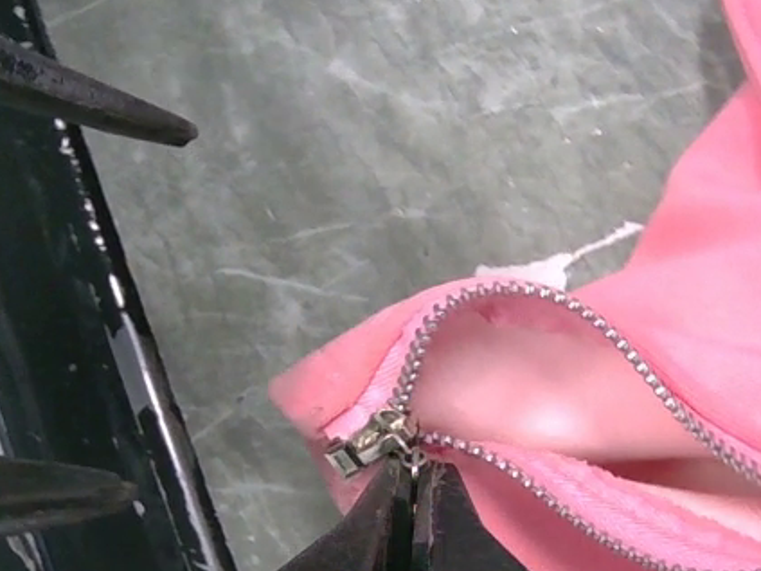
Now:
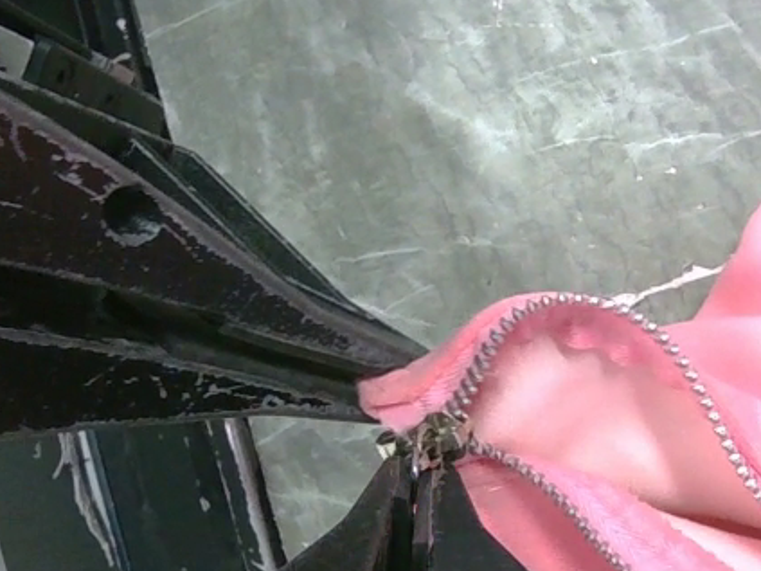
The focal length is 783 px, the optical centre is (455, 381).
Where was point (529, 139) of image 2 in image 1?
[456, 109]
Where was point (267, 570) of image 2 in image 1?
[211, 569]
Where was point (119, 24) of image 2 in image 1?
[17, 12]
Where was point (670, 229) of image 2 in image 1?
[600, 188]
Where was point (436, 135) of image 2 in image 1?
[362, 110]
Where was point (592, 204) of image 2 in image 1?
[523, 168]
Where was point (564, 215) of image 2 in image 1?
[495, 181]
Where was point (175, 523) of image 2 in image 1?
[107, 531]
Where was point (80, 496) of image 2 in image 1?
out of view
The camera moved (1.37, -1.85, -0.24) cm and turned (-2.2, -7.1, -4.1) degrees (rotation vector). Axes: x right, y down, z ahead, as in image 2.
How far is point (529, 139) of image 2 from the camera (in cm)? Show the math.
Same point in image 1: (456, 109)
Lens distortion: small
Without the rotation = (456, 109) rotated by (2.2, 7.1, 4.1) degrees = (575, 76)
Parallax in y = 76 - 139 = -63 px
Pixels from centre = 76 - 381 = -305 px
Depth = (focal length * move down - pixels from centre * move ahead) / parallax = (783 * (-1.85) - (-305) * (-0.24)) / (-63) = (-1448.55 - 73.2) / (-63) = -1521.75 / (-63) = 24.2 cm
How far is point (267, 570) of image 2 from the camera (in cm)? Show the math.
Same point in image 1: (211, 569)
Lens distortion: small
Without the rotation = (211, 569) rotated by (2.2, 7.1, 4.1) degrees = (304, 518)
Parallax in y = 518 - 570 = -52 px
Pixels from centre = 518 - 381 = 137 px
Depth = (focal length * move down - pixels from centre * move ahead) / parallax = (783 * (-1.85) - 137 * (-0.24)) / (-52) = (-1448.55 - (-32.88)) / (-52) = -1415.67 / (-52) = 27.2 cm
